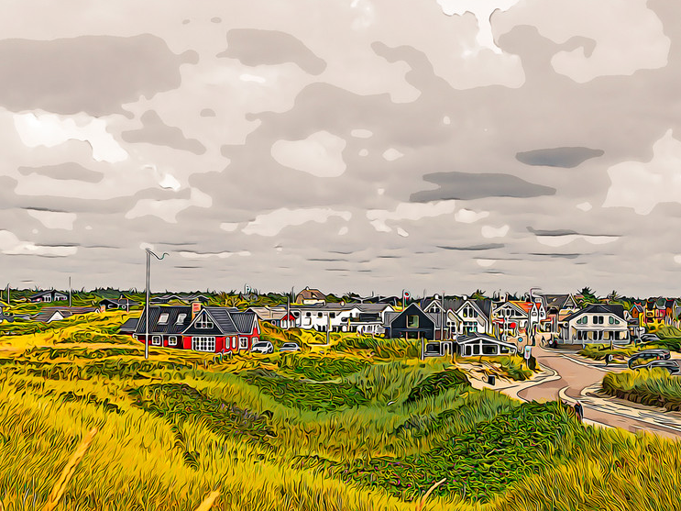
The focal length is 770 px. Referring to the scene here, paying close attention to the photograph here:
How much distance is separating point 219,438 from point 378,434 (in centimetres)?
698

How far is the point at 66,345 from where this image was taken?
56207mm

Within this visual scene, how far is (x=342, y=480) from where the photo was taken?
1357 cm

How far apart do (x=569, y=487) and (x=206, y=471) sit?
5821 mm

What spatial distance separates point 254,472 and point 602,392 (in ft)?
110

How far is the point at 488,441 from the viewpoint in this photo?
17307 millimetres

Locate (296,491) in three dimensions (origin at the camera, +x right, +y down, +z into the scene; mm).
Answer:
(-546, 3325, 10854)

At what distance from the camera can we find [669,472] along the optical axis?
12113mm

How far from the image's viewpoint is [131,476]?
36.8 feet

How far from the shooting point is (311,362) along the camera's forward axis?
163 ft

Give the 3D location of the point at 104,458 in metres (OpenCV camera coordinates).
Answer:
(-3.39, 3.12, 12.38)

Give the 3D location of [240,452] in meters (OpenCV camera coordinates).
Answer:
(-1.87, 4.02, 15.94)

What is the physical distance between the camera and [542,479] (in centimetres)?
1281

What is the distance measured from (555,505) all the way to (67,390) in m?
15.3

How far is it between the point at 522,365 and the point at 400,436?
40.5 meters

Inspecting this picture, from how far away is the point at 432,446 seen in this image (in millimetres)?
19675

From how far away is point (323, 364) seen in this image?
1912 inches
